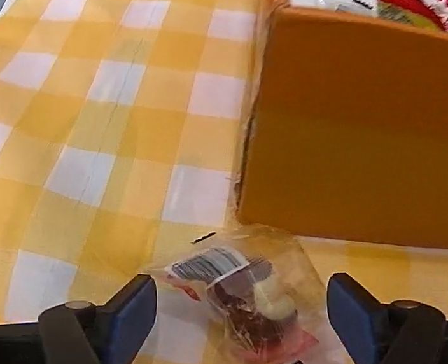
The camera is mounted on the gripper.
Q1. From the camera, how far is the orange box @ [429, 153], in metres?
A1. 0.147 m.

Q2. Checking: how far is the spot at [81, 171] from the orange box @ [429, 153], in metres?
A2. 0.152 m.

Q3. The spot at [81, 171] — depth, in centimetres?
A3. 21.6 cm.

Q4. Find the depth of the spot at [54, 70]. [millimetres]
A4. 253 mm.

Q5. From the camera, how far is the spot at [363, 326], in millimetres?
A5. 104 mm.

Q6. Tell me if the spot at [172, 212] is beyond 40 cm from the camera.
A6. No.

